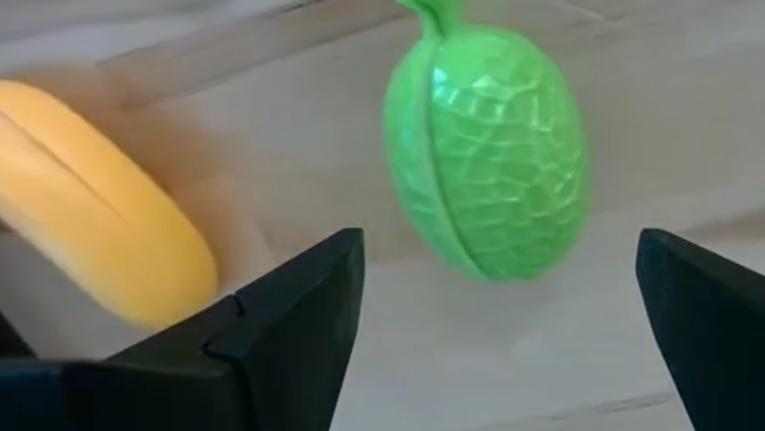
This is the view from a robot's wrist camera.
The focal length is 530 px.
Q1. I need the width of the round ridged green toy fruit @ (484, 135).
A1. 5.1 centimeters

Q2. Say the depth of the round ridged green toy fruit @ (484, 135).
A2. 12.7 centimeters

